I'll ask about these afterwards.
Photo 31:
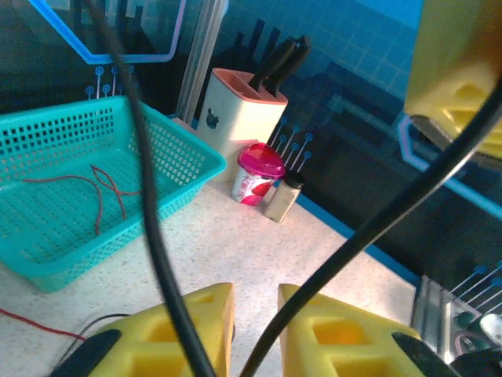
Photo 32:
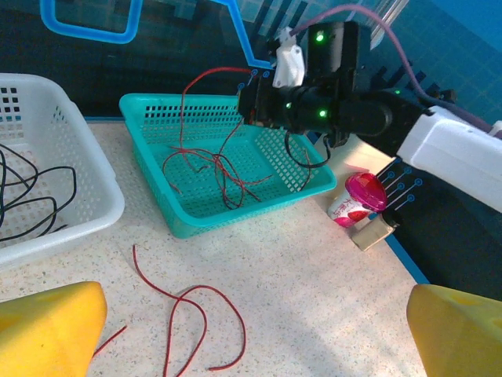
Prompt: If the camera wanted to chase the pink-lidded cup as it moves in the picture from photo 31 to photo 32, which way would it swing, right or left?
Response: Right

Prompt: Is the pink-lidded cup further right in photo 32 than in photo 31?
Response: Yes

